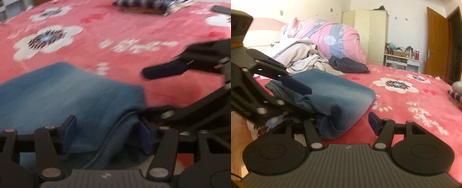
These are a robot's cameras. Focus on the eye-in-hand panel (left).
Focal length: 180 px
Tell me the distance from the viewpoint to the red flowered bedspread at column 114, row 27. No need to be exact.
53 cm

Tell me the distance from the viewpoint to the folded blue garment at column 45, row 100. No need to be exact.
21 cm

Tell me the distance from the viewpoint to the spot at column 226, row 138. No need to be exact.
12 cm

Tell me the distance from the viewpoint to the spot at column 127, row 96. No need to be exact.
17 cm

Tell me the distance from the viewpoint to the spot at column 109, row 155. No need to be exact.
14 cm

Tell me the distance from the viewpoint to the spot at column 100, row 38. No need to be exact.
46 cm

